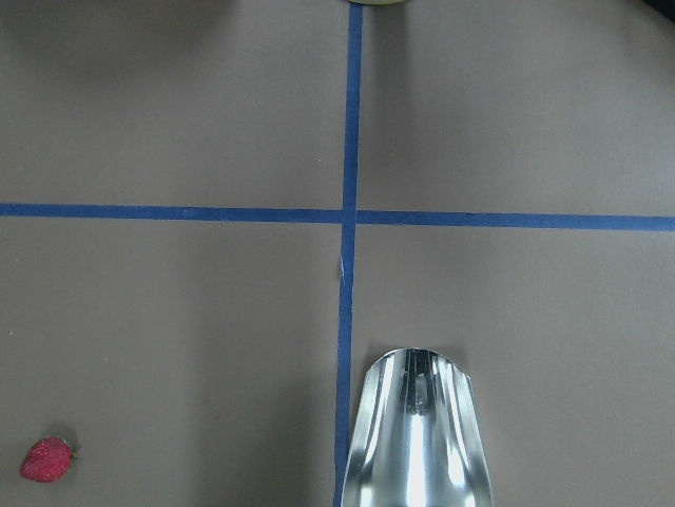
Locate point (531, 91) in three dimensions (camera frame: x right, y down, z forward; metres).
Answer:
(0.141, -0.118, 0.357)

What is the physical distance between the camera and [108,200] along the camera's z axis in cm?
37.7

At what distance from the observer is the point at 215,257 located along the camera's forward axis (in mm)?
370

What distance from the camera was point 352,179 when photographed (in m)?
0.364

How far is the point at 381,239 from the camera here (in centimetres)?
36.2

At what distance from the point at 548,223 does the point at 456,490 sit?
199 millimetres

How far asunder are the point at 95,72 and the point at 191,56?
3.05 inches

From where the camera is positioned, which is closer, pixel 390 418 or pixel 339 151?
pixel 390 418

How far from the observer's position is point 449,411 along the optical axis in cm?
34.1

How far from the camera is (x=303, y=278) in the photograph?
0.365 metres

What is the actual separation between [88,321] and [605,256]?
38.9 centimetres

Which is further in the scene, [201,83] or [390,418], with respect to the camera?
[201,83]

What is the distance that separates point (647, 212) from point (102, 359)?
1.370 feet

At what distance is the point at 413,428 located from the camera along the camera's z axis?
340 millimetres

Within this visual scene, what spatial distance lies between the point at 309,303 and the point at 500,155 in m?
0.178

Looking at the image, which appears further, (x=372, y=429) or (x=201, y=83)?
(x=201, y=83)

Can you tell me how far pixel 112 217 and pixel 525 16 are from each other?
13.61 inches

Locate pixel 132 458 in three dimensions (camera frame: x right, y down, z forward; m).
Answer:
(-0.157, 0.157, 0.370)

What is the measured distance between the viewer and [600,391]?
34.8 cm

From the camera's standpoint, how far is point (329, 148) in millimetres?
366

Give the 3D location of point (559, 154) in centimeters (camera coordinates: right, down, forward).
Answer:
(16.1, -7.1, 35.5)
